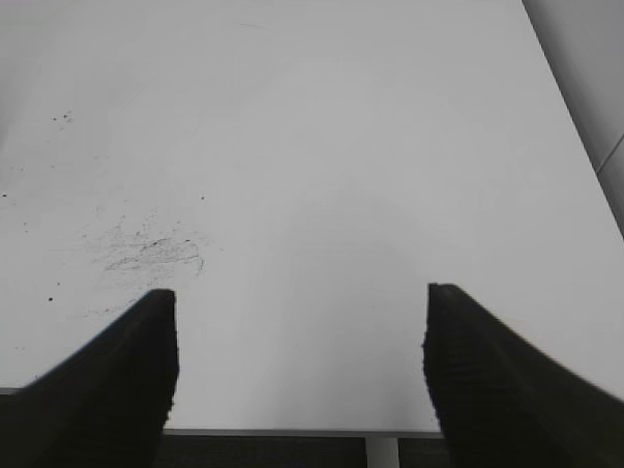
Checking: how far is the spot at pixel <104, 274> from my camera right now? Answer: 39.6 cm
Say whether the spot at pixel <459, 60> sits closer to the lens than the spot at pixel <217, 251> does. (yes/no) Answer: no
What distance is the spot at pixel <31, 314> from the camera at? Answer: 37.5 cm
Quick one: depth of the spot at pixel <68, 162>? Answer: 45.9 cm
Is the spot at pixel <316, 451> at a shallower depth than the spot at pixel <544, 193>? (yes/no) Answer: no
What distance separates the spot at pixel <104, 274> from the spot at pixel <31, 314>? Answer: 5.5 cm
